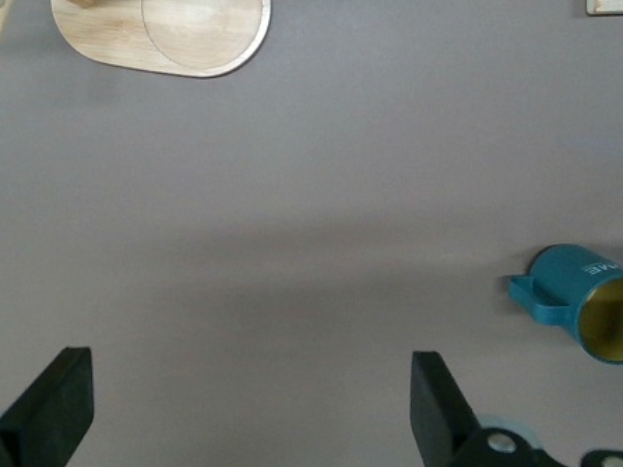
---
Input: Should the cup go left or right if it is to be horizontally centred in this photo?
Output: left
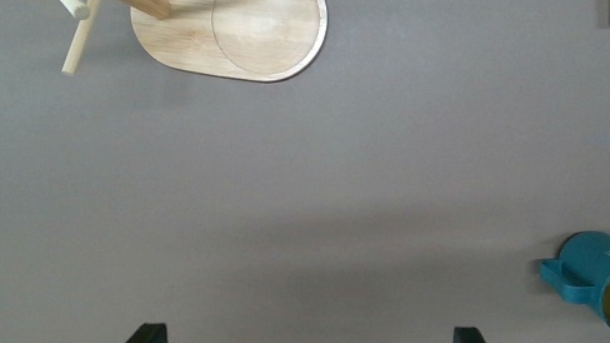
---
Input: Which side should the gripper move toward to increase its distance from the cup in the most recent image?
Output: left
